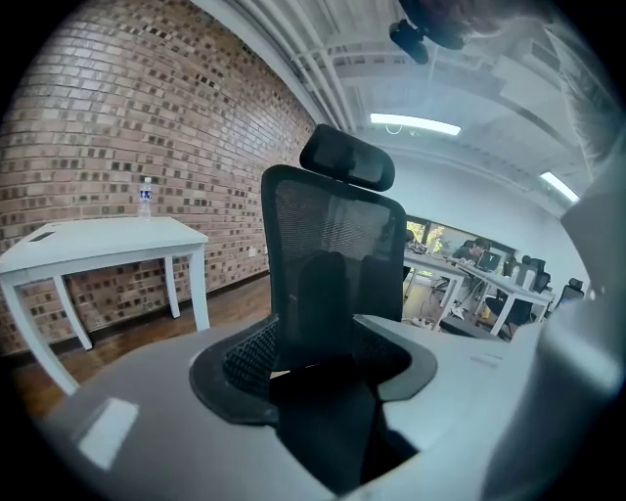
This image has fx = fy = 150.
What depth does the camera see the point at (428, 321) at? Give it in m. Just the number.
1.314

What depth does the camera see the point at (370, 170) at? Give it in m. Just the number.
0.459

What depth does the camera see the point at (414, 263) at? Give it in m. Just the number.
0.953

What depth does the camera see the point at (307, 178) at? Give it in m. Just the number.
0.386

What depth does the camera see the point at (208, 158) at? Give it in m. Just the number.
0.837

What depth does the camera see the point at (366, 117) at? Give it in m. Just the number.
1.995

